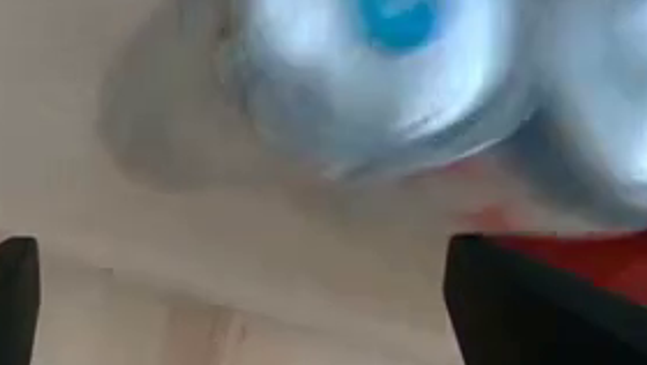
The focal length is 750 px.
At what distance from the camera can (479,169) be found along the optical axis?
168 millimetres

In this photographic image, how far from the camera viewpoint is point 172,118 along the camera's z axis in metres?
0.25

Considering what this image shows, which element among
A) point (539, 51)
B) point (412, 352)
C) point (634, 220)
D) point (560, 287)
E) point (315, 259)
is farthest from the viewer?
point (412, 352)

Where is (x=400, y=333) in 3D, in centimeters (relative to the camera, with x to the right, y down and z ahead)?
(2.8, 5.7, 29.9)

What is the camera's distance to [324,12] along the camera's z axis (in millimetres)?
118

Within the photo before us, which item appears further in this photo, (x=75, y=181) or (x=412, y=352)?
(x=412, y=352)

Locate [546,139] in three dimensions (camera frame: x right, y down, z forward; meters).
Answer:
(0.042, -0.009, 0.155)

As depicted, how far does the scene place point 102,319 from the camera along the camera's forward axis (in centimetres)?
26.4

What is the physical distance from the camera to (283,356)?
0.968 feet

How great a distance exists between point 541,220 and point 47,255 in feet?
0.54

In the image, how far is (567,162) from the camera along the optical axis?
156 millimetres

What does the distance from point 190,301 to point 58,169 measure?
0.246ft

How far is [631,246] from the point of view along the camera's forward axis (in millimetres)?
214

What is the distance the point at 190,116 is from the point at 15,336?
0.17 m

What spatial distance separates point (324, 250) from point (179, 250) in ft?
0.17

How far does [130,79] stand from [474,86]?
5.74 inches

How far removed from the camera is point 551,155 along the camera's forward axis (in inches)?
6.15

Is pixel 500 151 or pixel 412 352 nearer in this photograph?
pixel 500 151

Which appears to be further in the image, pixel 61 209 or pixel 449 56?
pixel 61 209

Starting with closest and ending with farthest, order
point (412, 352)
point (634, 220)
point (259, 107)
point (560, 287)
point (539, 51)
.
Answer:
point (560, 287), point (259, 107), point (539, 51), point (634, 220), point (412, 352)

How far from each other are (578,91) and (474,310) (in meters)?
0.06

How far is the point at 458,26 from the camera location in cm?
12.5

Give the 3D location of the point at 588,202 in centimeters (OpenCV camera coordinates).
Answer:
(5.2, 0.4, 16.3)
